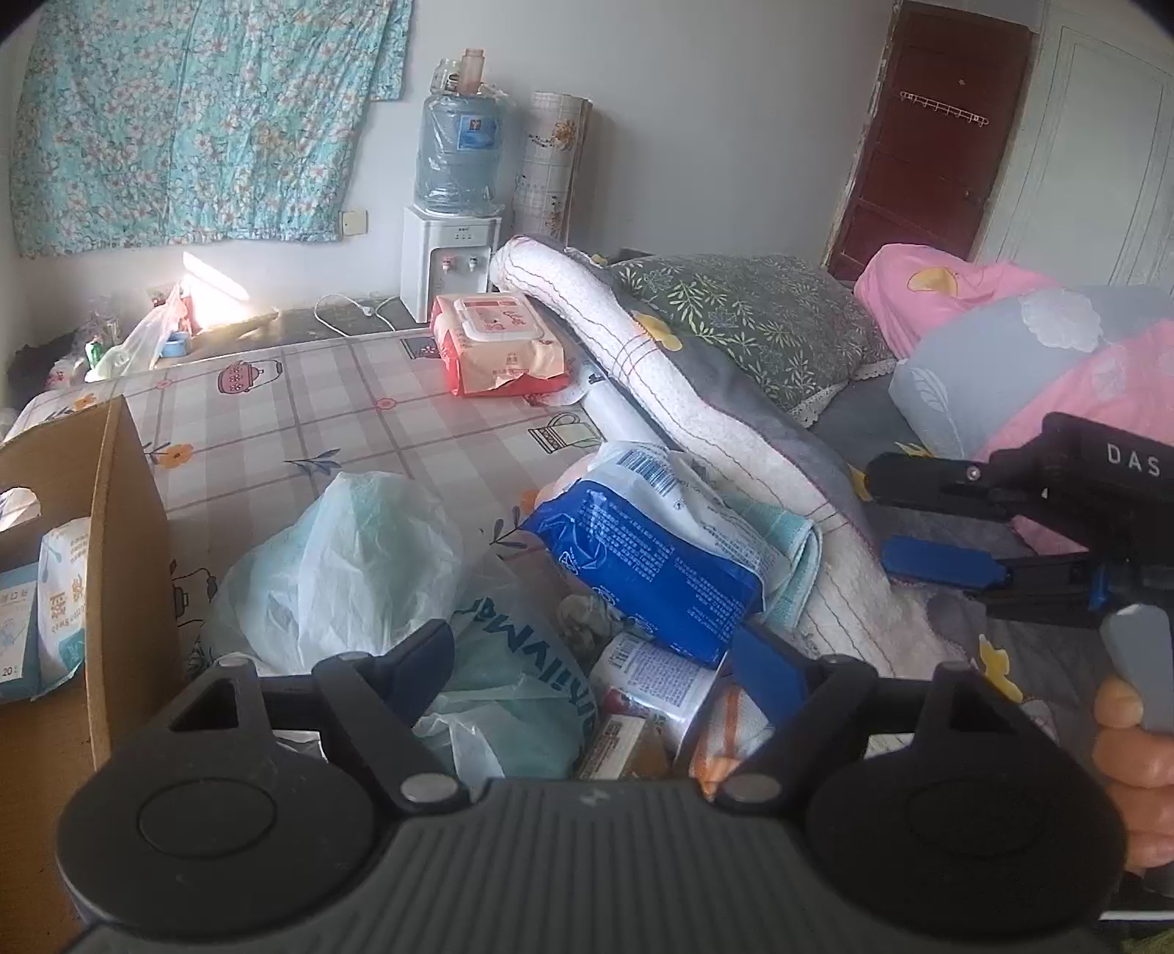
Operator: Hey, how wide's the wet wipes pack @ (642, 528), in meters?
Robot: My estimate is 0.118m.
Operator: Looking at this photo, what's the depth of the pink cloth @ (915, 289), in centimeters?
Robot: Roughly 63.1cm.
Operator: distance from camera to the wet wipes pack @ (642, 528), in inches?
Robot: 11.2in or so.
